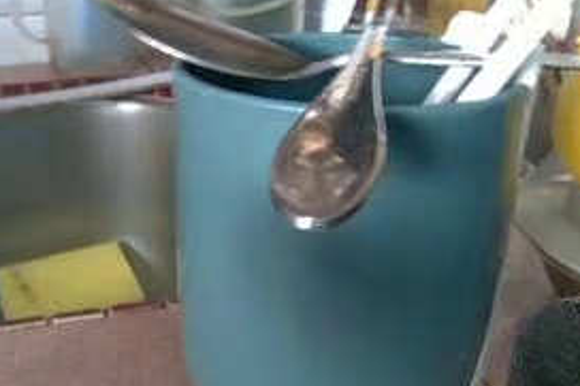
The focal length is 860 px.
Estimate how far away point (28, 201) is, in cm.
61.0
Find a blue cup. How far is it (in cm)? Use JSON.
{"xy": [335, 342], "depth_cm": 19.2}
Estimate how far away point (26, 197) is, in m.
0.61
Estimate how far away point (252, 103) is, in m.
0.17
